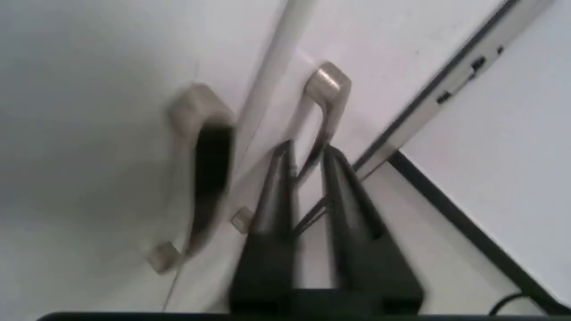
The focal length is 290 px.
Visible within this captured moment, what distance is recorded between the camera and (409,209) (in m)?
0.864

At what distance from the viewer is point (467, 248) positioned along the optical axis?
2.716ft
